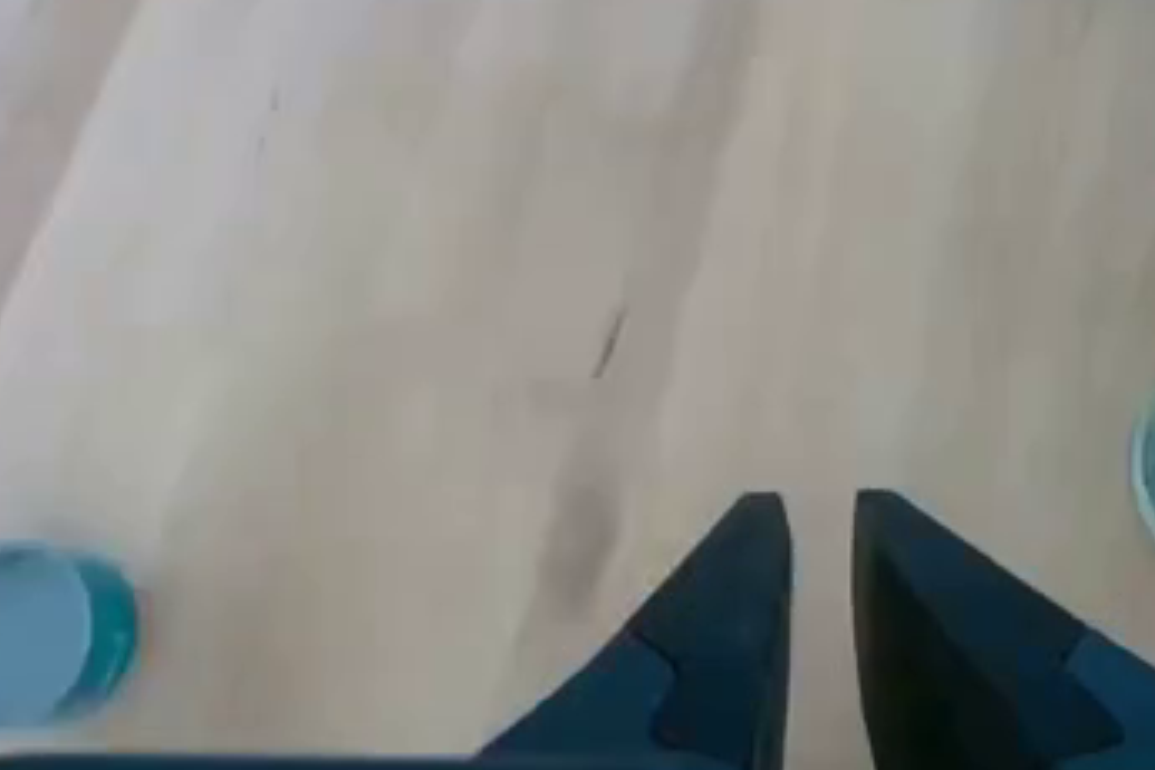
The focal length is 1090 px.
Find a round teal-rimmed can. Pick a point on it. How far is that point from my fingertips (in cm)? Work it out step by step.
Where the fingertips would meet: pixel (806, 539), depth ≈ 11.0 cm
Round teal-rimmed can: pixel (21, 621), depth ≈ 37.0 cm
Forward = object depth - fingertip depth = 37.0 - 11.0 = 26.0 cm
Right of the fingertips ≈ -24.6 cm
Down from the fingertips ≈ 7.5 cm
Straight-line distance = √(forward² + right² + down²) = √(26.0² + (-24.6)² + 7.5²) = 36.6 cm
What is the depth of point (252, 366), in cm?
42.3
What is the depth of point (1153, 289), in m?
0.28
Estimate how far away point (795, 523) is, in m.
0.26
